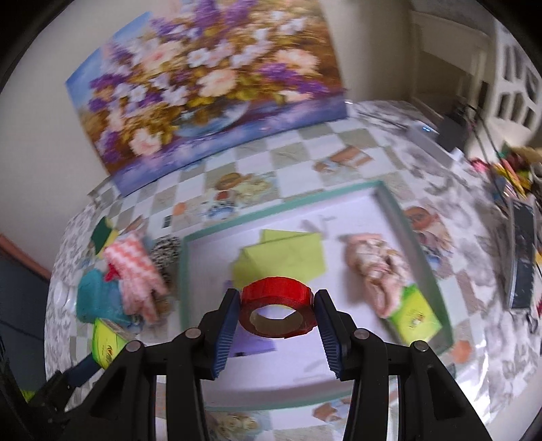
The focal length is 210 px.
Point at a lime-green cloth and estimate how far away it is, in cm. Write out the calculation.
Position in the image: (292, 254)
Edges: (235, 261), (322, 252)
Size in the image = sqrt((322 - 235)**2 + (261 - 252)**2) = 87 px
Real size ~ 10.5 cm
Depth = focal length * real size / size in the image = 210 * 10.5 / 87 = 25.3 cm
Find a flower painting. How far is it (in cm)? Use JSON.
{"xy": [194, 80], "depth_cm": 29.3}
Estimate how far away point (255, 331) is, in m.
0.135
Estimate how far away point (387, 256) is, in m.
0.204
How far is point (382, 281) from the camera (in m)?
0.177
